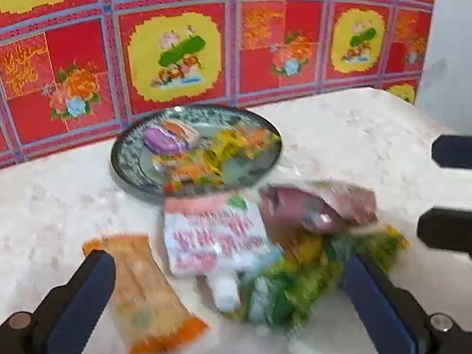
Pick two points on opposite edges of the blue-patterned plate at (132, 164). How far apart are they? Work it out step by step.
Real size ≈ 17.2 cm
Edges: (111, 159), (280, 140)
Size in pixels = √((280 - 111)² + (159 - 140)²) = 170 px
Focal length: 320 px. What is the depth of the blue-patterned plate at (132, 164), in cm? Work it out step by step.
Distance = focal length × real size / size in pixels = 320 × 17.2 / 170 = 32.4 cm
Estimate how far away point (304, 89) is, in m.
0.465
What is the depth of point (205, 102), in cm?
41.4
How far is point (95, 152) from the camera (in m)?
0.345
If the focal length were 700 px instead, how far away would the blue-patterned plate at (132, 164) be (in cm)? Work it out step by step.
Distance = focal length × real size / size in pixels = 700 × 17.2 / 170 = 70.8 cm
